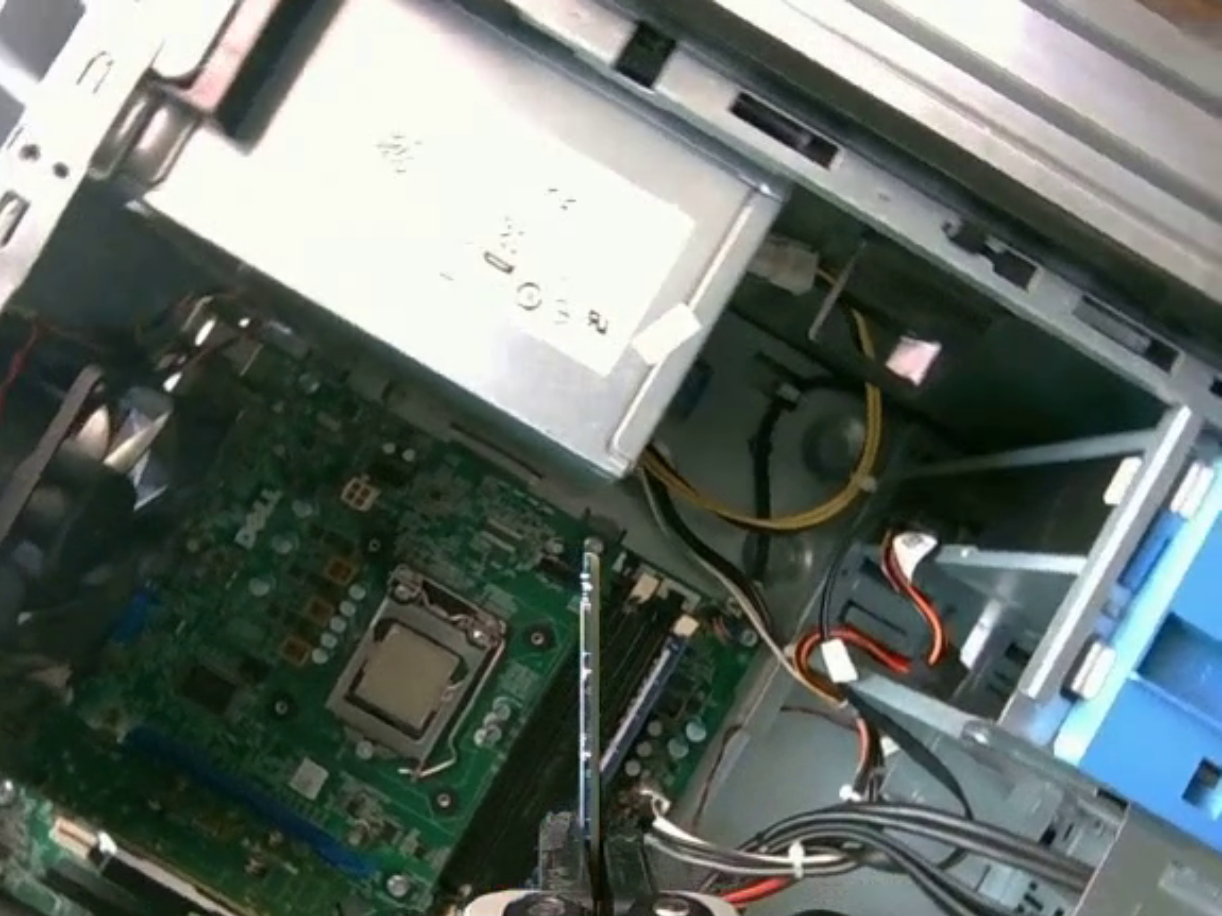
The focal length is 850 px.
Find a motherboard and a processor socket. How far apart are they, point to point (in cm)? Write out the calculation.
Motherboard: at (317, 734), depth ~ 33.7 cm
Processor socket: at (430, 647), depth ~ 33.3 cm
Difference in the image plane ~ 5.8 cm
Depth difference = 33.7 - 33.3 = 0.4 cm
Distance = sqrt(difference in the image plane**2 + depth difference**2) = sqrt(5.8**2 + 0.4**2) = 5.8 cm
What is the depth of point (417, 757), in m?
0.335
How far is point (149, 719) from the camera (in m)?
0.336
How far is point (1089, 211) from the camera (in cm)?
18.6
